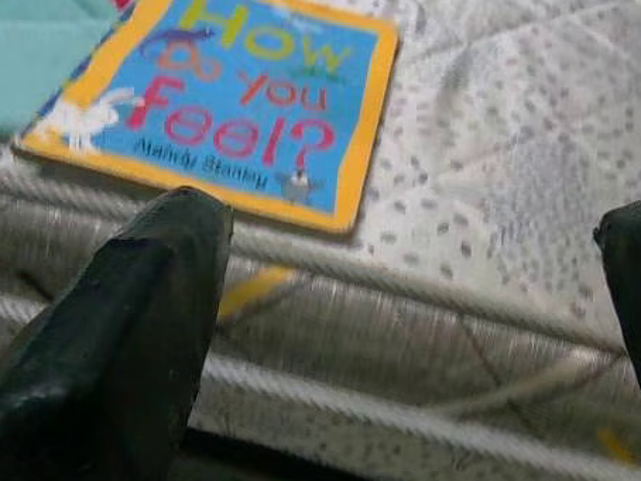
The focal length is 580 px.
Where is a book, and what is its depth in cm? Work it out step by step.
Position in the image: (223, 93)
Opposite edges: (91, 55), (375, 132)
Size in the image = sqrt((375 - 91)^2 + (132 - 55)^2) = 294 px
True size: about 16.6 cm
Distance = focal length * true size / size in the image = 580 * 16.6 / 294 = 32.7 cm
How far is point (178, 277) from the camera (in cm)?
7.4
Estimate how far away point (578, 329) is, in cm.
26.9
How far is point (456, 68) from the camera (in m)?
0.390
